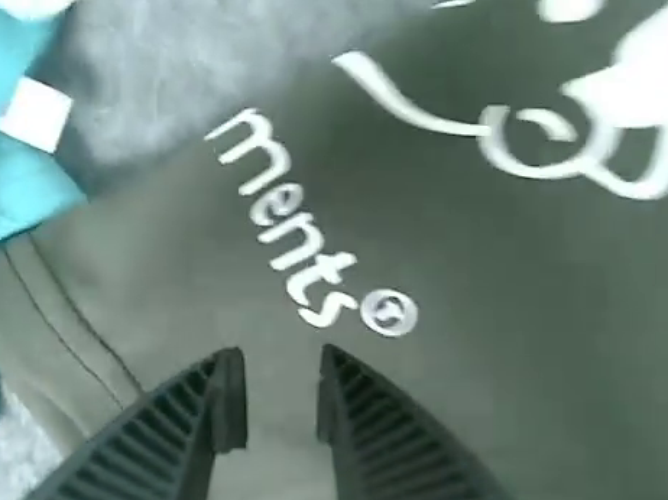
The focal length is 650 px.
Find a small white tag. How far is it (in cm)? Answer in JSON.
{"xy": [41, 111], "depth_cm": 15.1}
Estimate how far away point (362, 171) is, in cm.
16.3
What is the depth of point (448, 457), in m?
0.096
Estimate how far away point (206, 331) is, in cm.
16.8
